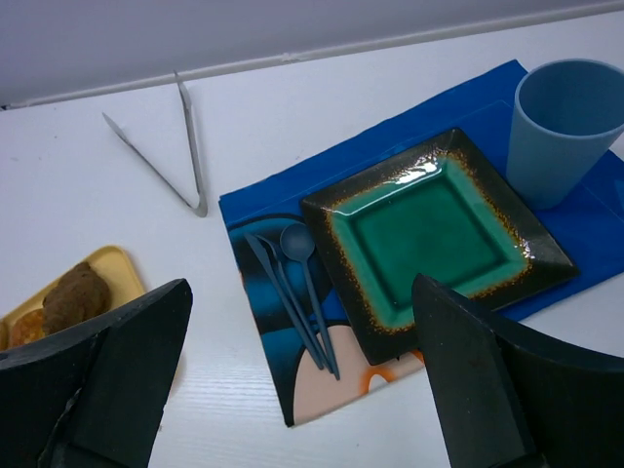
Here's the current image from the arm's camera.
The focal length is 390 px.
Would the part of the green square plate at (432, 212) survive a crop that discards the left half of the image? Yes.
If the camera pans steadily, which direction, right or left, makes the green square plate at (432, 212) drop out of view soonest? Left.
